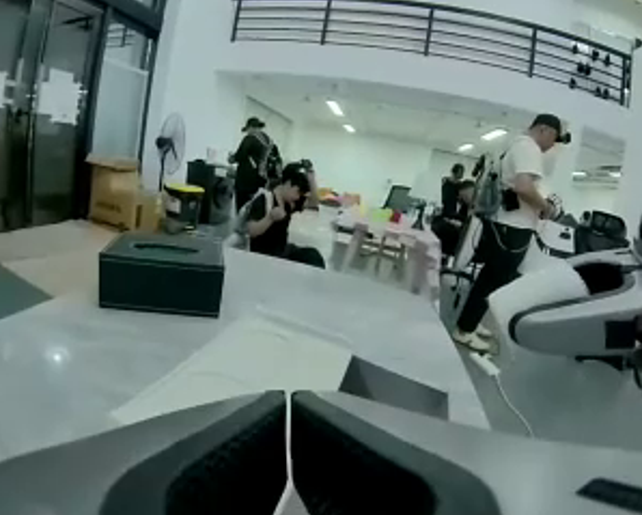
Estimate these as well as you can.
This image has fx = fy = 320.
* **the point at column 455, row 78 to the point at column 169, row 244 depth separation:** 3.4 m
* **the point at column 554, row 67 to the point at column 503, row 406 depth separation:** 2.1 m
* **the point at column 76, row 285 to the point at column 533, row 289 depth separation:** 1.6 m
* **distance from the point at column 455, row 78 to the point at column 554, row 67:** 1.5 m
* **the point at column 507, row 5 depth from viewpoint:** 3.7 m
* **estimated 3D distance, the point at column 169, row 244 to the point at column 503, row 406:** 1.8 m
